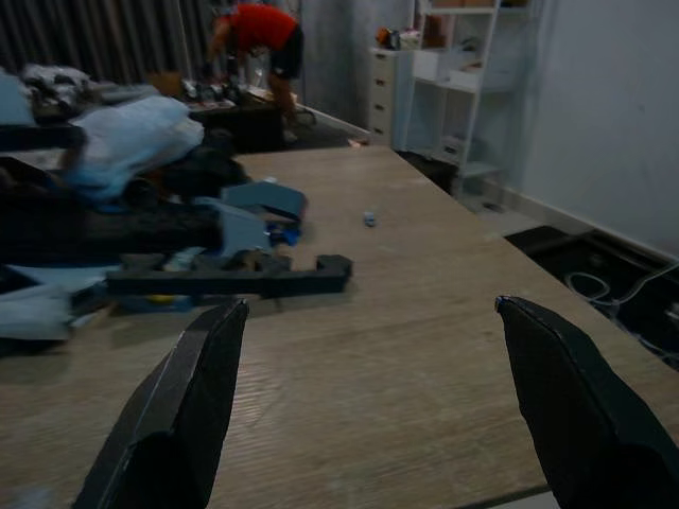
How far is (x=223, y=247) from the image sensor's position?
40.9 centimetres

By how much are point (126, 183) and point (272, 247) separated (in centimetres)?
17.7

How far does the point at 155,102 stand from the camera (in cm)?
50.3

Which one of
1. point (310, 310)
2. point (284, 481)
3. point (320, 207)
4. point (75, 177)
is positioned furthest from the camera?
point (320, 207)

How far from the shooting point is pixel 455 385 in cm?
28.8

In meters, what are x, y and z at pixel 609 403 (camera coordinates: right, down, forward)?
(0.044, 0.024, 0.069)

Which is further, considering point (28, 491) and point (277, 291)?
point (277, 291)

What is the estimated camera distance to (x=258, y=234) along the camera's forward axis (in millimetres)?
437

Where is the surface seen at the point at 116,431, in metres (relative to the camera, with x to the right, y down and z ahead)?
(-0.034, 0.027, 0.066)

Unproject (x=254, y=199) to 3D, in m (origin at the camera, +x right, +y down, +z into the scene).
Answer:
(-0.095, -0.059, 0.480)

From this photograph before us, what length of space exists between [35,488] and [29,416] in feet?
0.192

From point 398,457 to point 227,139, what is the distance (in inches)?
16.67

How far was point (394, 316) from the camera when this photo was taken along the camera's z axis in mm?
355

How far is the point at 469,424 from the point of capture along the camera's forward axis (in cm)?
26.1

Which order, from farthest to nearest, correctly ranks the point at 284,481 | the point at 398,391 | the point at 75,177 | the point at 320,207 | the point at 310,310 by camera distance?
the point at 320,207, the point at 75,177, the point at 310,310, the point at 398,391, the point at 284,481

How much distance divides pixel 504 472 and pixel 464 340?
10.7cm

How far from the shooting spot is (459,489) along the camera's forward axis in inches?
8.91

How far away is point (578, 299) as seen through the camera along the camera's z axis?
0.364 m

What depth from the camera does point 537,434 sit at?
0.286 ft

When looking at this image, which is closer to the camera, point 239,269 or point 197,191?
point 239,269

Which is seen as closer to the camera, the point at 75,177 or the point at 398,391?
the point at 398,391

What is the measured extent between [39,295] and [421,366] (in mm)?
286

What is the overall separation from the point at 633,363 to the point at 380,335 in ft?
0.586
